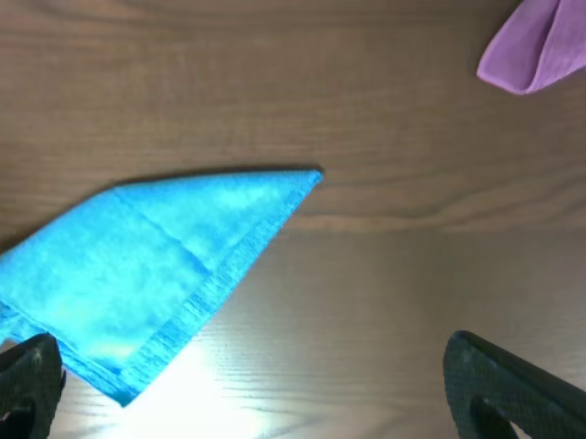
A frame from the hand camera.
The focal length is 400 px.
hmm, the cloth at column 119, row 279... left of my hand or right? left
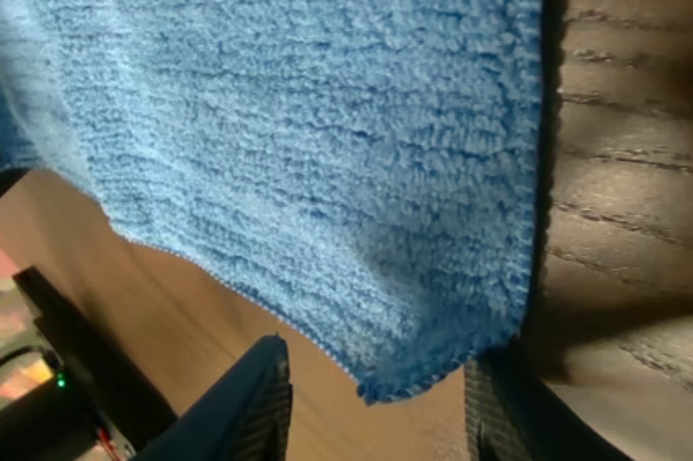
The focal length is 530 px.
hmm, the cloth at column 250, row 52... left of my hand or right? left
